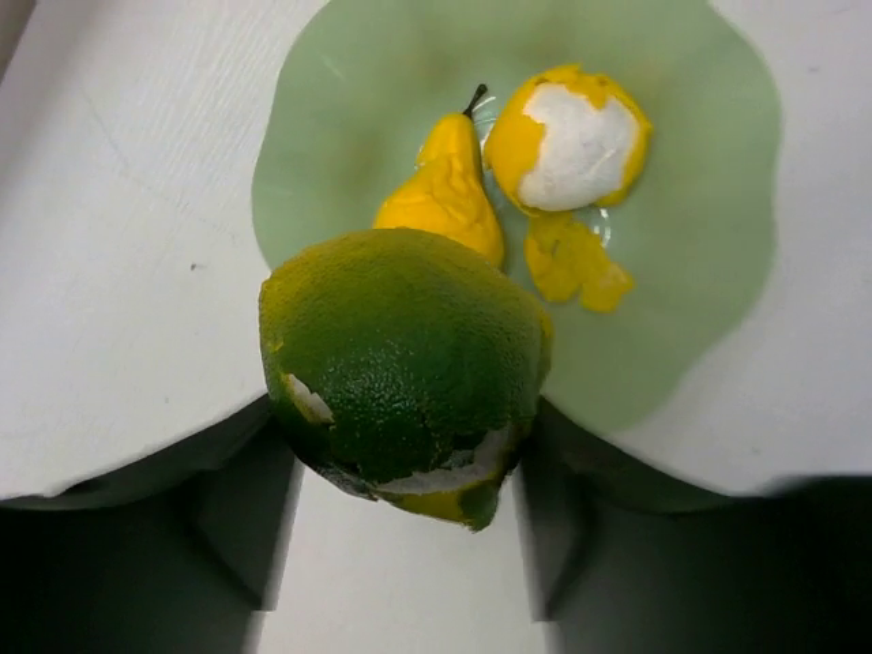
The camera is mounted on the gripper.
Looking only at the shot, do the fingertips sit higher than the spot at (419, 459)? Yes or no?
Yes
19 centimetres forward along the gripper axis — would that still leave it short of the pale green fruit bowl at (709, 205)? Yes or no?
No
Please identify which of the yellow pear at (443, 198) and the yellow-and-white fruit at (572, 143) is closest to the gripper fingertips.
The yellow pear
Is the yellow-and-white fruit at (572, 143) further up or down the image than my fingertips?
Up
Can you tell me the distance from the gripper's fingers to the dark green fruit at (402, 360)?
Approximately 5.5 centimetres
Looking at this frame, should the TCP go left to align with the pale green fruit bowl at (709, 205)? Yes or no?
No
